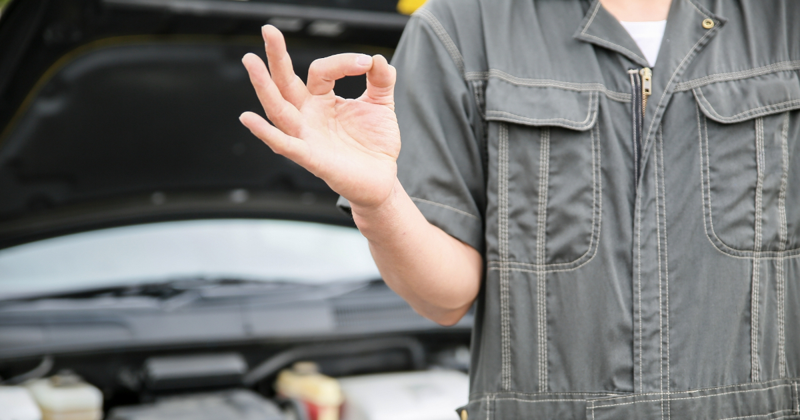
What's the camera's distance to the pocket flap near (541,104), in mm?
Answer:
The depth is 1125 mm.
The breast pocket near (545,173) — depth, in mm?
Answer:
The camera is 1116 mm from the breast pocket near (545,173).
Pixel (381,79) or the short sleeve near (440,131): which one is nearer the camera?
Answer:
Going with pixel (381,79).
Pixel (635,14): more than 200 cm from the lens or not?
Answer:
no
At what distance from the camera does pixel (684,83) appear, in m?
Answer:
Around 1.116 m.
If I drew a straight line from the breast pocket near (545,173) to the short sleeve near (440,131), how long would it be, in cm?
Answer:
Approximately 11.9 cm.
